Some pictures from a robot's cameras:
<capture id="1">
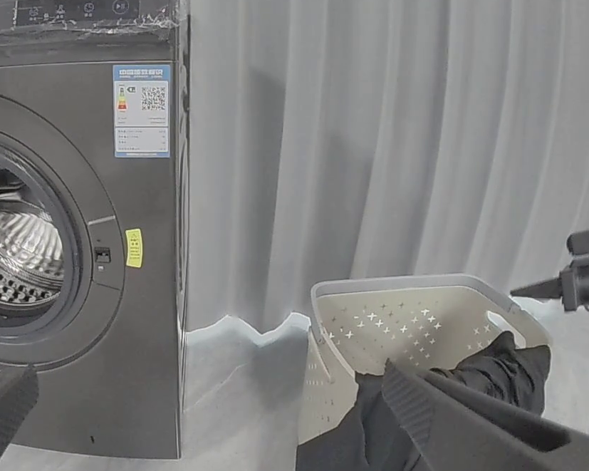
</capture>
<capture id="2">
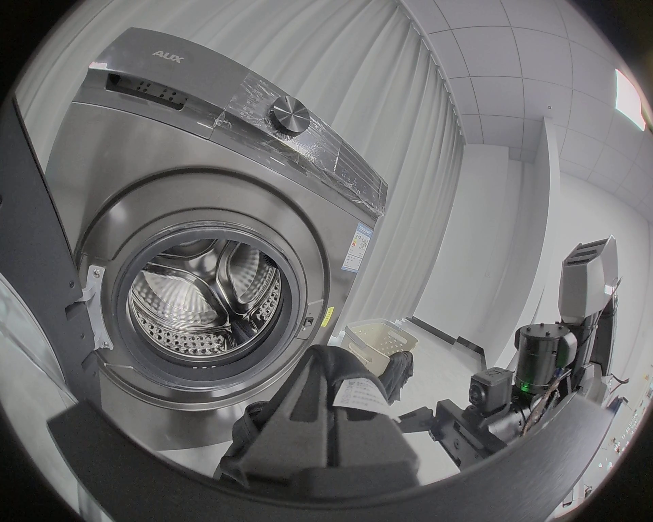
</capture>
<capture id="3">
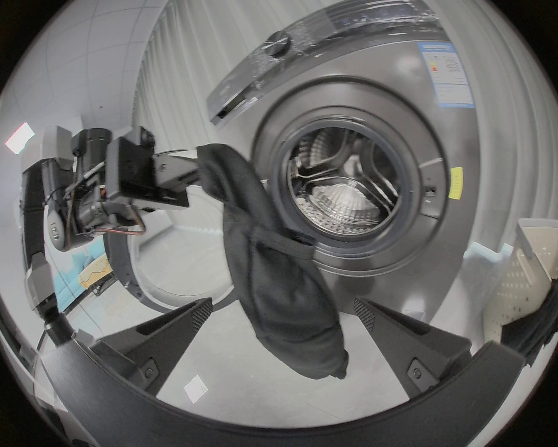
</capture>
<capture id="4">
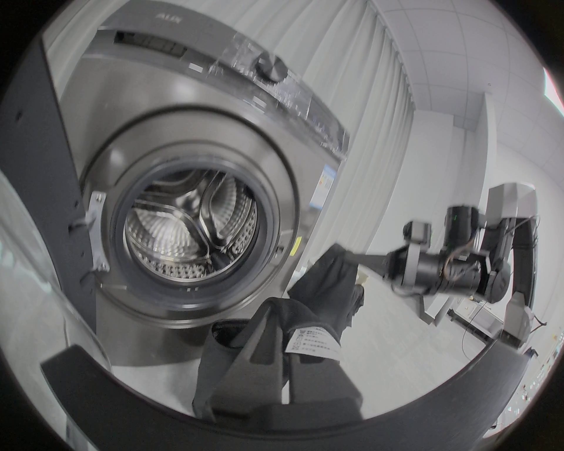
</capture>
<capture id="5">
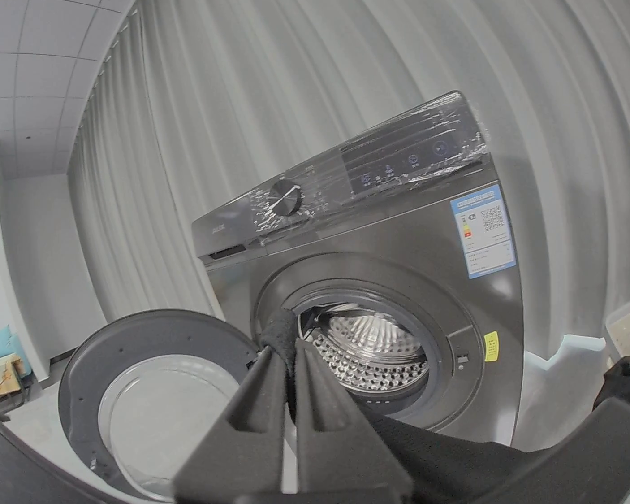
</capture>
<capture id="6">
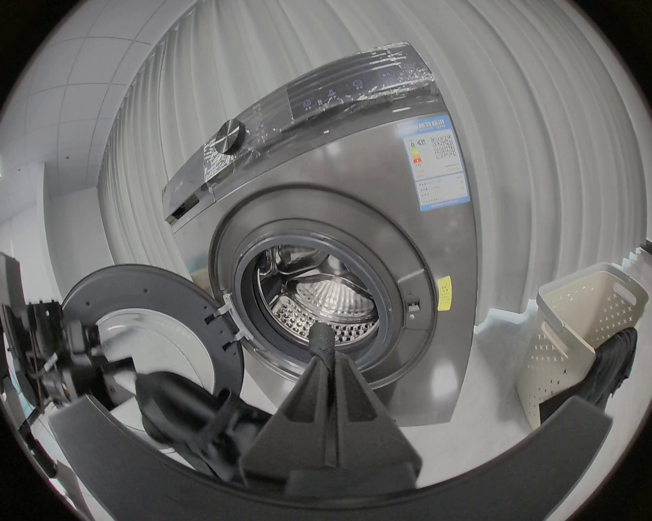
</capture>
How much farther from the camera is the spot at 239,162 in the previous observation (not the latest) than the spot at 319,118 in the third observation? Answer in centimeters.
70.3 centimeters
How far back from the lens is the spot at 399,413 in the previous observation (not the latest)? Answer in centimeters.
About 42.5 centimeters
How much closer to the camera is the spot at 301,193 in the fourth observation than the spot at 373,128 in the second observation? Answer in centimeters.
48.5 centimeters
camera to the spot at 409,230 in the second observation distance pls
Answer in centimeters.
About 143.1 centimeters
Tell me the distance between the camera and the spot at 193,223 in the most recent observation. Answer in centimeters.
About 32.4 centimeters
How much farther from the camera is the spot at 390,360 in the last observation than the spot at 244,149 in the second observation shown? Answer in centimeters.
10.7 centimeters
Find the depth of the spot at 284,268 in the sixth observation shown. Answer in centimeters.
About 68.2 centimeters
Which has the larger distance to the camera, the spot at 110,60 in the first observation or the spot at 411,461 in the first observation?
The spot at 411,461 in the first observation
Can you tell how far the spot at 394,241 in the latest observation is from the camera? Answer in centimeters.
About 23.0 centimeters
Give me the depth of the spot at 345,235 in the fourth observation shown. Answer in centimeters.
About 156.4 centimeters
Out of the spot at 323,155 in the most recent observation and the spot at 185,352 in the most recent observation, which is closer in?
The spot at 323,155 in the most recent observation
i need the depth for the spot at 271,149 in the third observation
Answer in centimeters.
About 34.9 centimeters
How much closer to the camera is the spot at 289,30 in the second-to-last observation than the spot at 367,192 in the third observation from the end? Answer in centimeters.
80.3 centimeters
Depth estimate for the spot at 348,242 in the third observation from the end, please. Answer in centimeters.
About 168.1 centimeters
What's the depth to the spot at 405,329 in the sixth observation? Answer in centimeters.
About 27.1 centimeters
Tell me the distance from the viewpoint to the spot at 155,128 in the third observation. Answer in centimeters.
About 155.4 centimeters
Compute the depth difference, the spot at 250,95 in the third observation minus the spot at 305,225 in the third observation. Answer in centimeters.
About -18.1 centimeters
